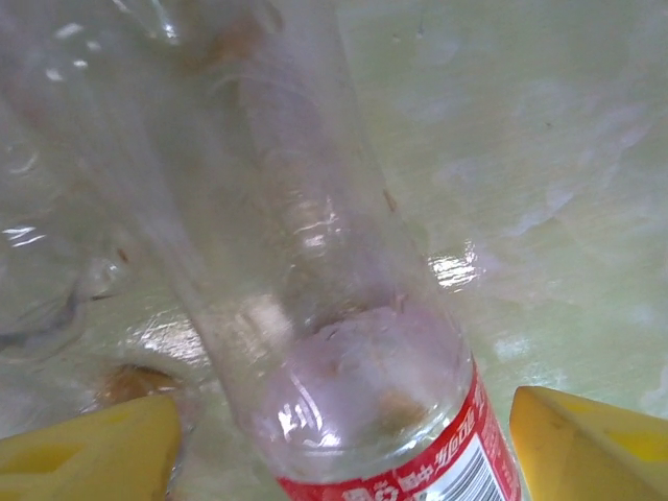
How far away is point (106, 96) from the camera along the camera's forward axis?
0.113 meters

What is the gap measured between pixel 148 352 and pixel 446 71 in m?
0.135

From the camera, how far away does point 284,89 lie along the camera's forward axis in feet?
0.368

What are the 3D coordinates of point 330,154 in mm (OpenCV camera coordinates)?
(-2, -28, 119)

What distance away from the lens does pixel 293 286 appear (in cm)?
13.0

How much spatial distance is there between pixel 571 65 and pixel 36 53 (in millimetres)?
145

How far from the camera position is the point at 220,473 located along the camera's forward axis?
169mm

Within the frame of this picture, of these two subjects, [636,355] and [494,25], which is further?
[636,355]

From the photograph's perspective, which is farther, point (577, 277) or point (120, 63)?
point (577, 277)

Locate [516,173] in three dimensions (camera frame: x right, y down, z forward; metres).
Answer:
(0.054, -0.023, 0.121)

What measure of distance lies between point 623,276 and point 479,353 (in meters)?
0.054

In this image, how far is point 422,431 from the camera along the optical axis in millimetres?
83

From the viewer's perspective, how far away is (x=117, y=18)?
10.6 cm

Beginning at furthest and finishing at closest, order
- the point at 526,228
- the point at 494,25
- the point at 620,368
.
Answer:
the point at 620,368 → the point at 526,228 → the point at 494,25

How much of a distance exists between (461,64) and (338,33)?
34mm

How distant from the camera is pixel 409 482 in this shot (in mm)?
83

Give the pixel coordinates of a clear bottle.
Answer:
[334, 313]

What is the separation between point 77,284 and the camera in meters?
0.136
